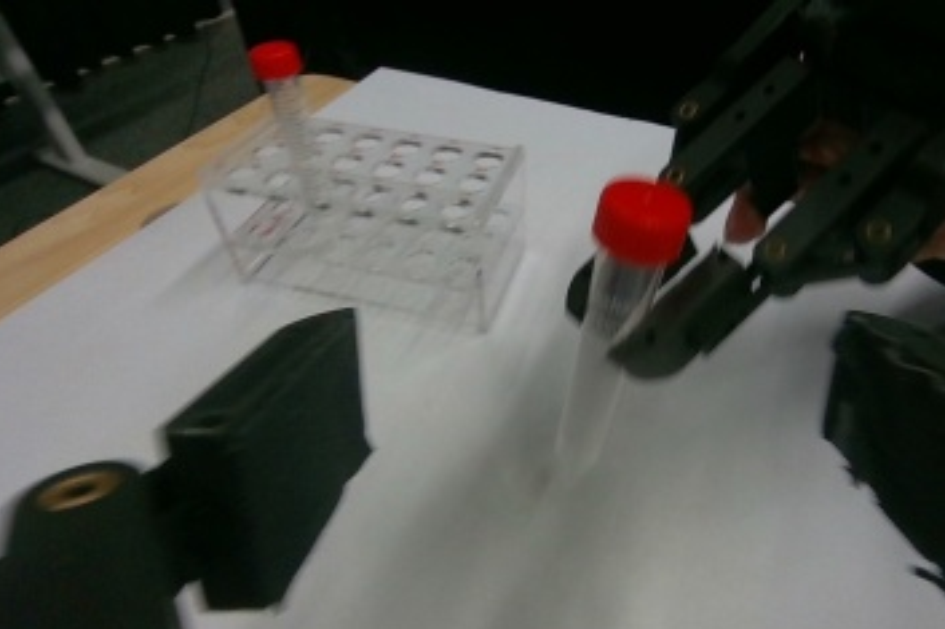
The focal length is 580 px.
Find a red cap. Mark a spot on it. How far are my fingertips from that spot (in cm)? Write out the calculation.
Where the fingertips would meet: pixel (590, 360), depth ≈ 11.4 cm
Red cap: pixel (641, 226), depth ≈ 12.5 cm
Ahead = object depth - fingertip depth = 12.5 - 11.4 = 1.1 cm
Right of the fingertips ≈ 1.2 cm
Down from the fingertips ≈ -2.8 cm
Total distance = √(ahead² + right² + down²) = √(1.1² + 1.2² + (-2.8)²) = 3.2 cm
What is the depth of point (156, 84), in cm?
189.1
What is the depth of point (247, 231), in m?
0.326
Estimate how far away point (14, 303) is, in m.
0.359
